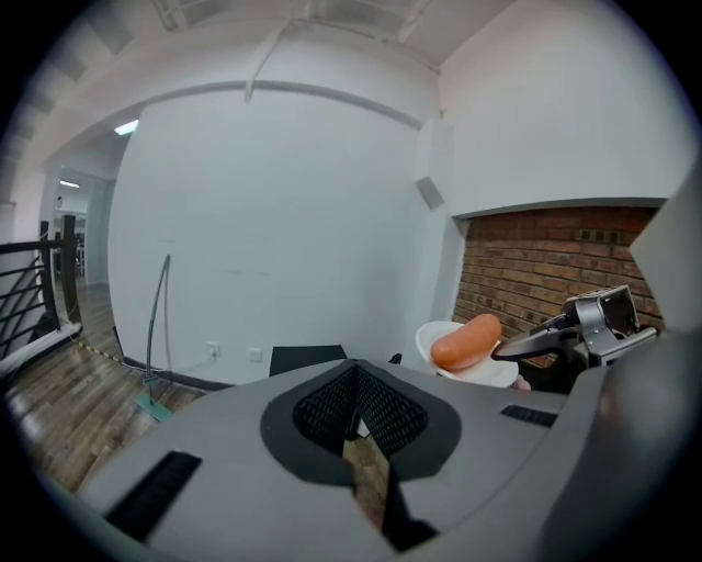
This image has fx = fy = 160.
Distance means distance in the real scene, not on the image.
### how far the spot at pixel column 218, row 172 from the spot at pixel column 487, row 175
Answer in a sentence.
The spot at pixel column 487, row 175 lies at a distance from the spot at pixel column 218, row 172 of about 1.447 metres.

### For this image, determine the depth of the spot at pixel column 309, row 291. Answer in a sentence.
The picture puts the spot at pixel column 309, row 291 at a depth of 0.916 metres.

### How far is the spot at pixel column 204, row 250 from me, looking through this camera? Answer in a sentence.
The spot at pixel column 204, row 250 sits 0.735 metres from the camera.

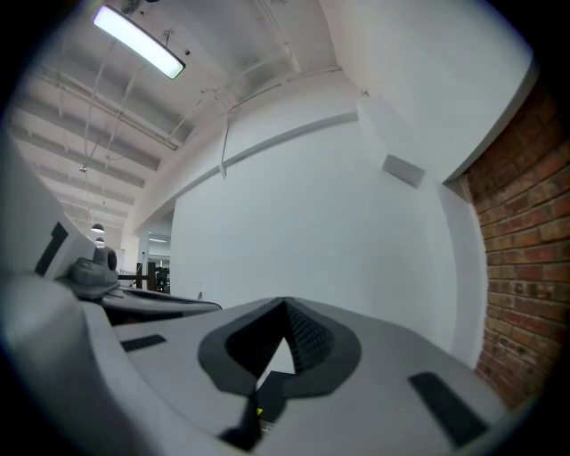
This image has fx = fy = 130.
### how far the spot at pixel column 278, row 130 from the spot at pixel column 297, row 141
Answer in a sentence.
The spot at pixel column 297, row 141 lies at a distance from the spot at pixel column 278, row 130 of about 0.202 metres.

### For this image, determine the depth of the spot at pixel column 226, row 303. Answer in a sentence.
The picture puts the spot at pixel column 226, row 303 at a depth of 0.895 metres.

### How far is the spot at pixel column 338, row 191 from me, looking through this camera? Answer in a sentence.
The spot at pixel column 338, row 191 sits 0.710 metres from the camera.

